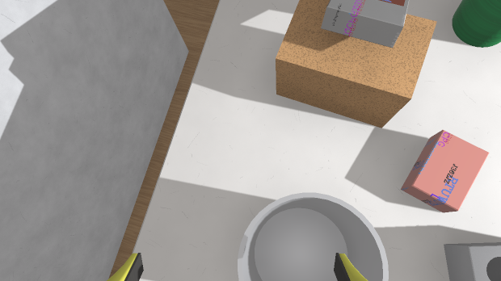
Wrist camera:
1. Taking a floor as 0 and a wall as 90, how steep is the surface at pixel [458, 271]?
About 90 deg.
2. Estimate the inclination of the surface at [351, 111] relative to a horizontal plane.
About 90 deg.
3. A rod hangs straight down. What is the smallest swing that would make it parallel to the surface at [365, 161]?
About 90 deg.
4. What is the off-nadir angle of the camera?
About 17 deg.
